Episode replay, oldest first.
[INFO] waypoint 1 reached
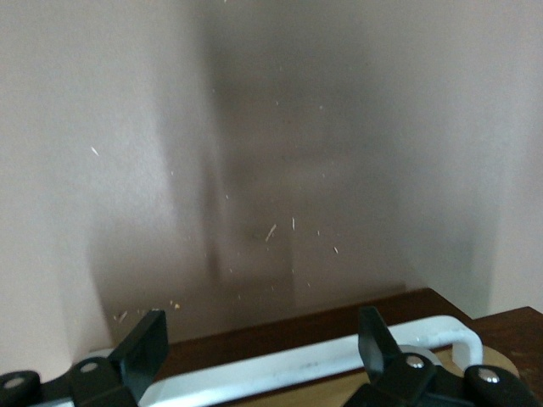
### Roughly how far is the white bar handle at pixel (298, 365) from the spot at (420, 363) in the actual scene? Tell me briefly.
Best guess: 8.8 cm.

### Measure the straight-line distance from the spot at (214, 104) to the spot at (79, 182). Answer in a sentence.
The distance is about 11.7 cm.

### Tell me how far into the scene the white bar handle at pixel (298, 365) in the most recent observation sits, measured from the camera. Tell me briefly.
Roughly 17.8 cm from the viewpoint.

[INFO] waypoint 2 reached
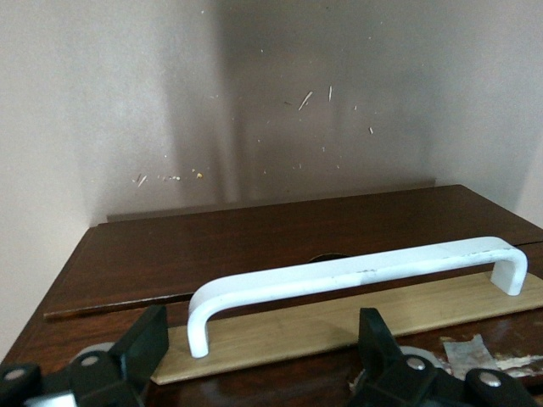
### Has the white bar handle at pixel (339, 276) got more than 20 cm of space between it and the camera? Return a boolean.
False

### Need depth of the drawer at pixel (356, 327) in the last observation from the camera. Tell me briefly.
Somewhere near 15.7 cm.

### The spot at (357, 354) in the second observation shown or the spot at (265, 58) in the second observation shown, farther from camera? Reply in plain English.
The spot at (265, 58) in the second observation shown, I'd say.

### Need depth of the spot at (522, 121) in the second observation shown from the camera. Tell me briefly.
Roughly 30.6 cm.

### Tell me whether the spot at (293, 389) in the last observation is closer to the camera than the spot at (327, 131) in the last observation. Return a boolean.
True

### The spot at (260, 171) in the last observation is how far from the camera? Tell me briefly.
Somewhere near 27.9 cm.

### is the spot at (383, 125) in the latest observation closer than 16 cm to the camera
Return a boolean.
False

